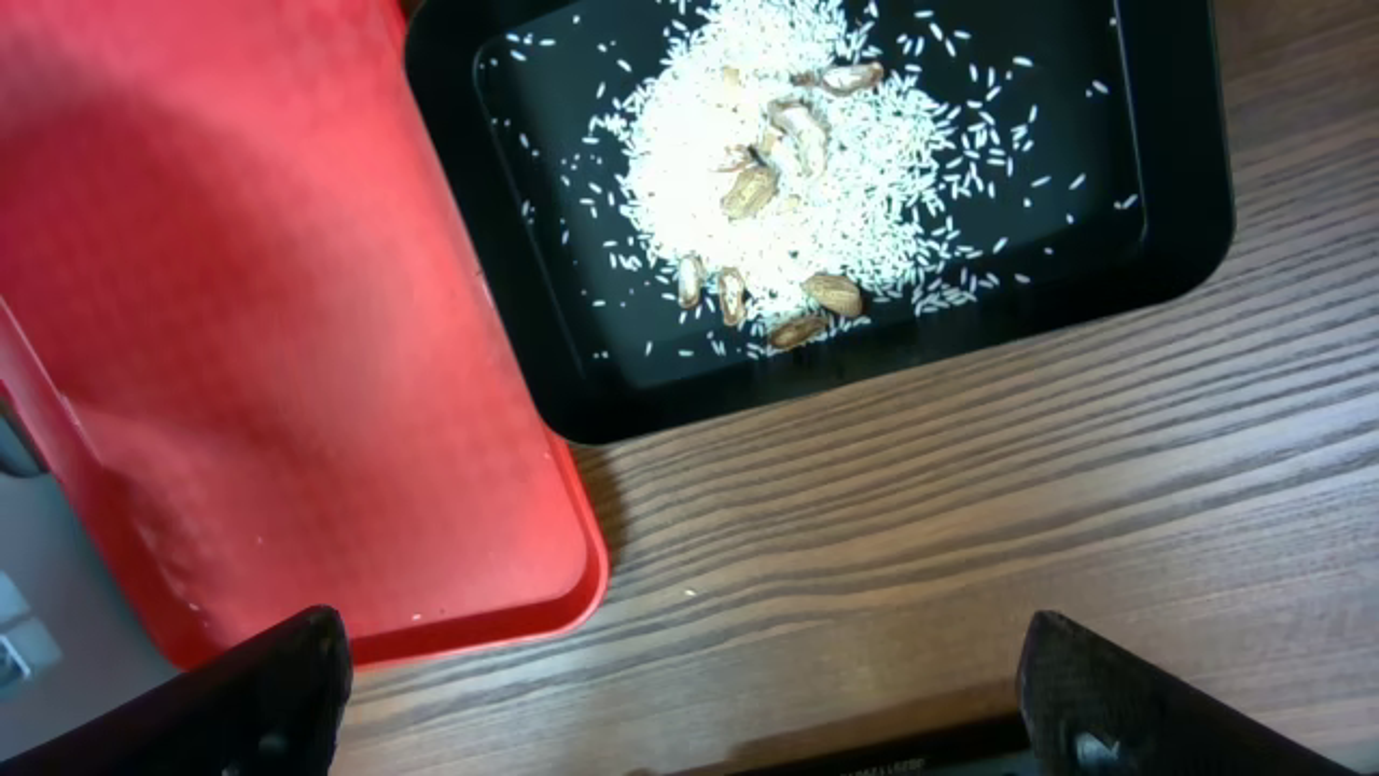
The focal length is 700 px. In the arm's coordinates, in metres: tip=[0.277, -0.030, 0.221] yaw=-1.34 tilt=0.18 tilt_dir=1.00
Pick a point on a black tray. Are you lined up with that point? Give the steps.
Black tray: pixel (1136, 136)
Spot straight below the gripper: (751, 315)
Gap right in the picture: about 0.146 m
Gap up in the picture: about 0.075 m
Picture right, in the arm's axes = (cos(yaw), sin(yaw)) = (cos(-1.34), sin(-1.34)) = (0.229, -0.973)
Picture up, in the arm's axes = (-sin(yaw), cos(yaw)) = (0.973, 0.229)
Move = gap right * picture right + gap up * picture up = 0.146 * (0.229, -0.973) + 0.075 * (0.973, 0.229) = (0.106, -0.125) m
Target = tip + move = (0.277, -0.030) + (0.106, -0.125) = (0.383, -0.155) m
Length of the move = sqrt(0.106^2 + (-0.125)^2) = 0.164 m
Lined up (within 0.02 m)? 0.164 >= 0.02, so no
